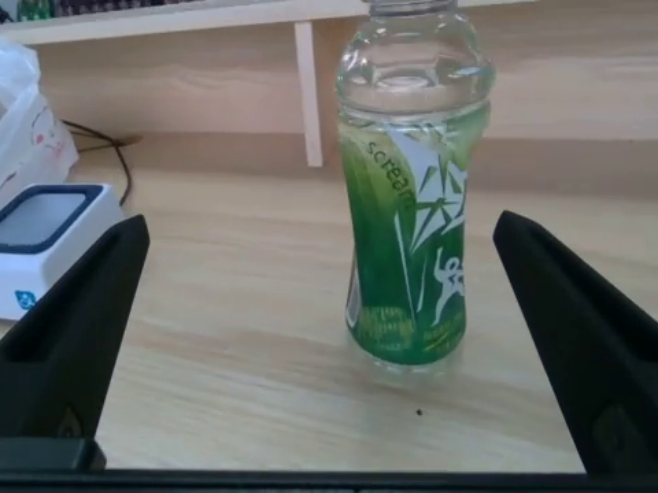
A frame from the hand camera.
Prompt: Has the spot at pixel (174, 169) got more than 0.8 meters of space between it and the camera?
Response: No.

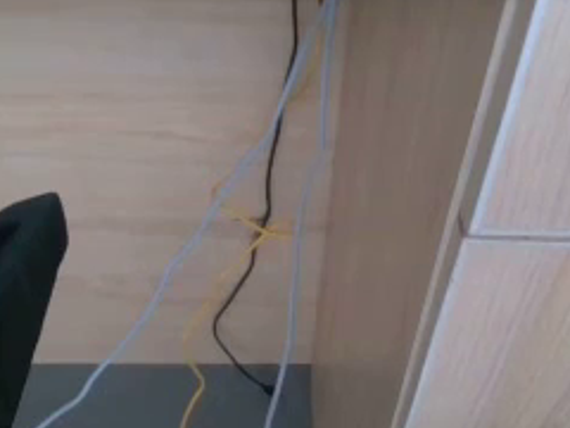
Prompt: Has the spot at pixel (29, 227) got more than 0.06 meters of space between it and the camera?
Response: Yes.

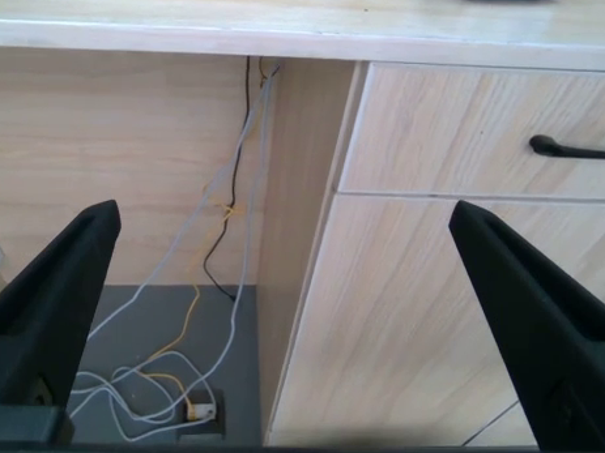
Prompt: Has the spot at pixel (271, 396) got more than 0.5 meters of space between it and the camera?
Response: Yes.

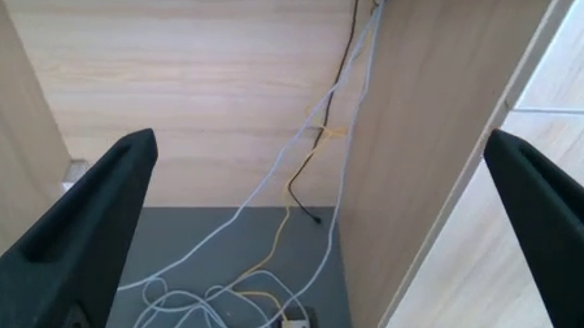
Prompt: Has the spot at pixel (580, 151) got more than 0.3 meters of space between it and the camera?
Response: Yes.

